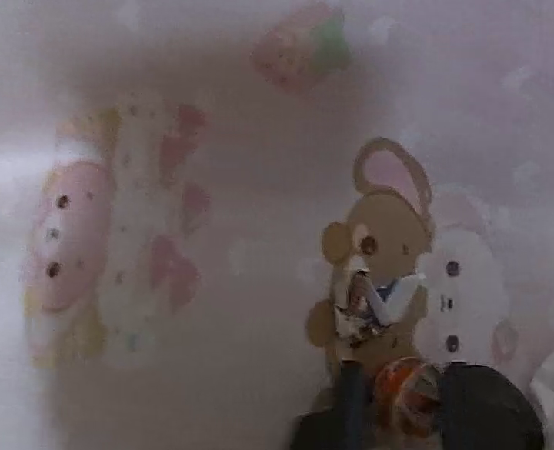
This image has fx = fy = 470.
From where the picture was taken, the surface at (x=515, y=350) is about 5.2 in away.
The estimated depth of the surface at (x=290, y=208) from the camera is 5.9 in.
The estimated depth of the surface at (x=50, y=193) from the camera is 5.7 in.
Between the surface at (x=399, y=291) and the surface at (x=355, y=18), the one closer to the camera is the surface at (x=355, y=18).
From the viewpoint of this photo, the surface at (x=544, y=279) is 5.6 in away.
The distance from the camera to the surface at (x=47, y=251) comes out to 5.5 in.
